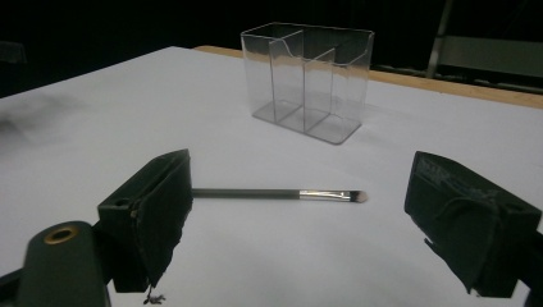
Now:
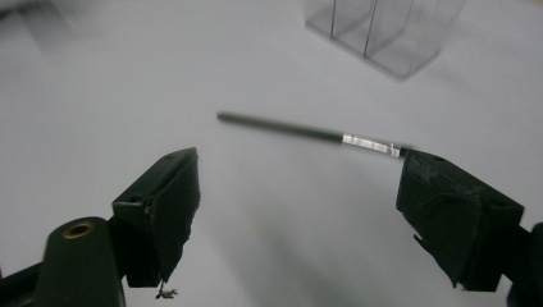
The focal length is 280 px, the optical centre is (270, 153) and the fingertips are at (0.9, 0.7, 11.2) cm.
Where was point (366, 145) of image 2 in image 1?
[321, 197]
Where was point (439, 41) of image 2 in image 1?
[358, 118]
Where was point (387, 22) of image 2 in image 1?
[316, 109]
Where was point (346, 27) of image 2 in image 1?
[285, 116]
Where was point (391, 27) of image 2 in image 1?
[320, 112]
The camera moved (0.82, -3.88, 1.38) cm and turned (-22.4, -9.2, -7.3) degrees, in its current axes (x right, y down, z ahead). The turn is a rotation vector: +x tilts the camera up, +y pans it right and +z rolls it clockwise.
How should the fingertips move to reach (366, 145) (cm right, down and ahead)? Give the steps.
Same point in image 1: (321, 197)
Lens distortion: small
With the camera's turn undone = (321, 197) rotated by (22.4, 9.2, 7.3) degrees = (371, 95)
Parallax in y = 95 - 145 = -50 px
Pixels from centre = 95 - 153 = -58 px
Depth = (focal length · move down - pixels from centre · move ahead) / parallax = (280 · (-3.88) - (-58) · 1.38) / (-50) = (-1086.4 - (-80.04)) / (-50) = -1006.36 / (-50) = 20.1 cm
Right of the camera = (x - centre x) · depth / focal length = (366 - 270) · 20.1 / 280 = 6.9 cm
Down from the camera = (y - centre y) · depth / focal length = (145 - 153) · 20.1 / 280 = -0.6 cm
Offset = (right, down, depth) - fingertips = (6.9, -0.6, 20.1) - (0.9, 0.7, 11.2) = (6.0, -1.3, 8.9) cm
Would closing now pinch that exact spot? no
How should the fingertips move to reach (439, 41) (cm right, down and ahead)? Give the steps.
Same point in image 1: (358, 118)
Lens distortion: small
With the camera's turn undone = (358, 118) rotated by (22.4, 9.2, 7.3) degrees = (440, 5)
Parallax in y = 5 - 41 = -36 px
Pixels from centre = 5 - 153 = -148 px
Depth = (focal length · move down - pixels from centre · move ahead) / parallax = (280 · (-3.88) - (-148) · 1.38) / (-36) = (-1086.4 - (-204.24)) / (-36) = -882.16 / (-36) = 24.5 cm
Right of the camera ≈ 14.9 cm
Down from the camera ≈ -10.0 cm
Offset = (right, down, depth) - fingertips = (14.9, -10.0, 24.5) - (0.9, 0.7, 11.2) = (14.0, -10.7, 13.3) cm
Would closing now pinch that exact spot? no
